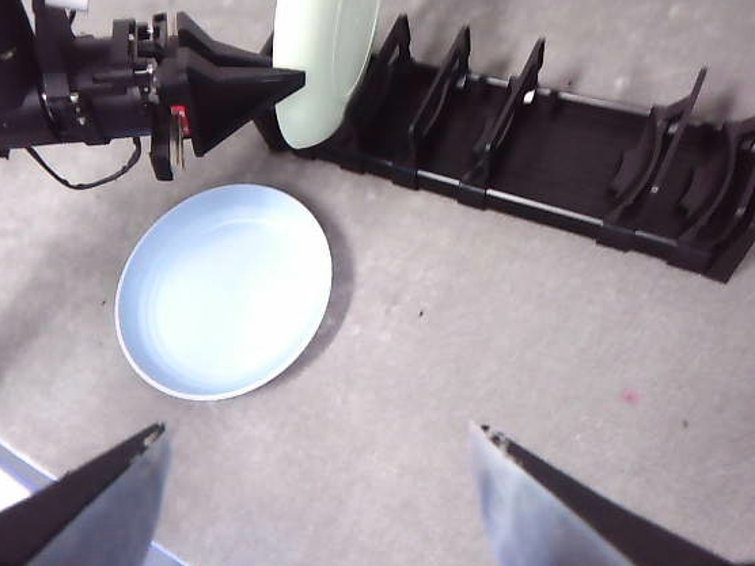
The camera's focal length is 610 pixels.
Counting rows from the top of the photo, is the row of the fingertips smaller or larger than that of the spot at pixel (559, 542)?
Smaller
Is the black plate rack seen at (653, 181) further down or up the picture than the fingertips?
Up
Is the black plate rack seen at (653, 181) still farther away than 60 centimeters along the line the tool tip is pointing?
No
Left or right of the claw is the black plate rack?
Right
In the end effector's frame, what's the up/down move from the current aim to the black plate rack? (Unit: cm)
0.7 centimeters up
